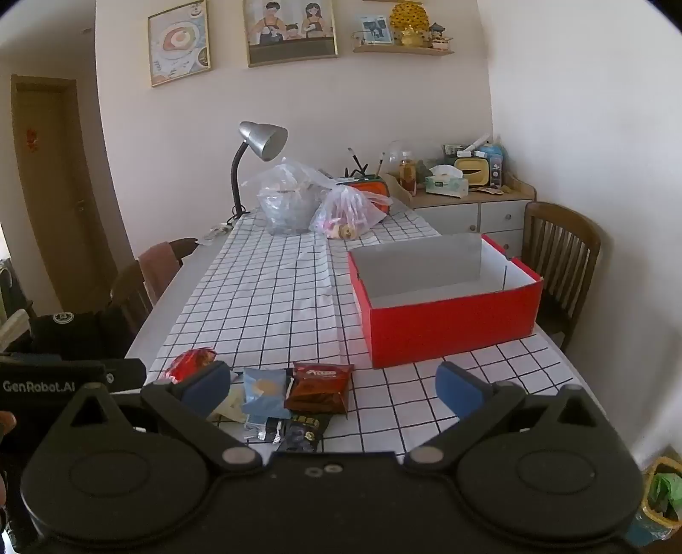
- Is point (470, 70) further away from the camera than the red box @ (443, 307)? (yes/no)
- Yes.
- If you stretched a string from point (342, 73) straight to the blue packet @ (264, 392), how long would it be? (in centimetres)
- ~129.2 centimetres.
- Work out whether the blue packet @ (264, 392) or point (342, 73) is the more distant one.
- Point (342, 73).
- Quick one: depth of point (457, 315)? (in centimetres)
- ~40.8 centimetres.
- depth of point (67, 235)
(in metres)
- ~1.837 metres.
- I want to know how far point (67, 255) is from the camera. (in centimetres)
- ~181.8 centimetres.
